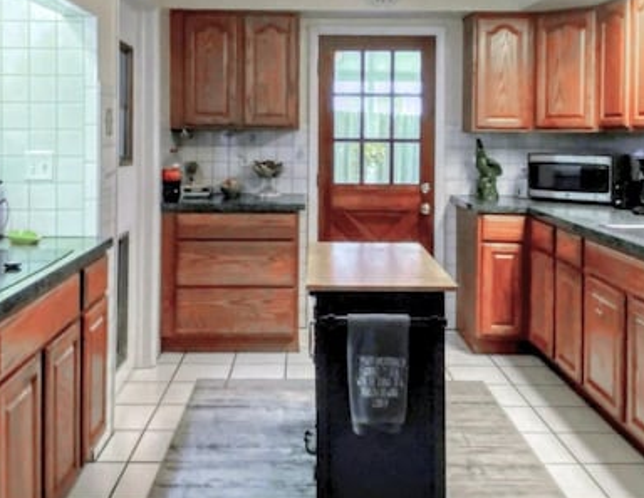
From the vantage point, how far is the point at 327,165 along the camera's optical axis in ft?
18.2

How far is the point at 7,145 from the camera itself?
121 inches

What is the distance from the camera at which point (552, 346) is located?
4491mm

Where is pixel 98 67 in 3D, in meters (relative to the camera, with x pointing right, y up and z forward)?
(-0.91, 0.74, 3.12)

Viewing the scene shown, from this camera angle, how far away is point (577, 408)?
4.06 meters

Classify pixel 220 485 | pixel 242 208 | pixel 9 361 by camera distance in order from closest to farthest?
pixel 9 361
pixel 220 485
pixel 242 208

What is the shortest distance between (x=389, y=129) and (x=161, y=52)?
170 cm

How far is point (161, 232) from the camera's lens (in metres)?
4.79

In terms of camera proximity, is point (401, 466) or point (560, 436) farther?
point (560, 436)

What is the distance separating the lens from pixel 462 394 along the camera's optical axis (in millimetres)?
4234

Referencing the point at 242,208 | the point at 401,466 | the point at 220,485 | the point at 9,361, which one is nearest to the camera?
the point at 9,361

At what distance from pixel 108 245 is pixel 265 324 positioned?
1952 millimetres

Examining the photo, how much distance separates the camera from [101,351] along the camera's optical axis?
123 inches

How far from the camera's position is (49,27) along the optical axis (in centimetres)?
301

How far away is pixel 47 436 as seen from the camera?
2.45m

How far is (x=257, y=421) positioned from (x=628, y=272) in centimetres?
176

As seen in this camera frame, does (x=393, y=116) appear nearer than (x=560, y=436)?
No

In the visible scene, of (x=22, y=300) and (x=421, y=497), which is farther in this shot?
(x=421, y=497)

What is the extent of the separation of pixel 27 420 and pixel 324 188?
11.6 feet

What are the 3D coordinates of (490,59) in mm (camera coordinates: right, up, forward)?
(1086, 1230, 5159)

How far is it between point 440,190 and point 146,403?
8.66 ft

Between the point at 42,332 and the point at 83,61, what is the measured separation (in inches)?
48.9

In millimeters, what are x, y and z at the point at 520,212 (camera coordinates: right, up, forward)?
(1194, 228, 4887)
